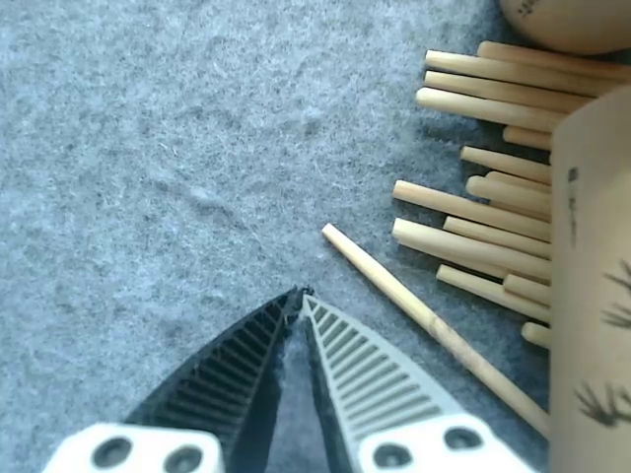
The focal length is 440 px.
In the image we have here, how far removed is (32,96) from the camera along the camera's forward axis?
0.499 feet

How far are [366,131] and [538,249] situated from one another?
0.060 meters

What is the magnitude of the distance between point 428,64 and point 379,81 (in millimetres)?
15

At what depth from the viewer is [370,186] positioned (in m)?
0.136

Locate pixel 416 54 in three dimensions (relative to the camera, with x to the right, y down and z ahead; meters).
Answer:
(0.031, -0.056, 0.138)

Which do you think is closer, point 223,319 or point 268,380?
point 268,380

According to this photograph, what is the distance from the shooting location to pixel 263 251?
13.8 centimetres

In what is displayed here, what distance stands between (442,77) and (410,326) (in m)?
0.074

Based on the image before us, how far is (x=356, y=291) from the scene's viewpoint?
133 millimetres

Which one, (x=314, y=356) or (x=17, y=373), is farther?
(x=17, y=373)

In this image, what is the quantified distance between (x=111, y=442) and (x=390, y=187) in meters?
0.097

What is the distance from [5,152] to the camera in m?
0.151

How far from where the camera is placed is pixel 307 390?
5.09 inches

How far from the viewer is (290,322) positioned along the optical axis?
12.0 cm

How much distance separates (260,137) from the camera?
0.141 meters

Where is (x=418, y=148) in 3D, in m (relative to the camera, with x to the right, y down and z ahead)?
(0.032, -0.026, 0.135)

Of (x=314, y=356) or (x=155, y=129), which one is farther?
(x=155, y=129)

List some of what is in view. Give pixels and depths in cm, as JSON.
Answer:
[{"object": "chopsticks", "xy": [473, 212], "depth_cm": 12.7}]
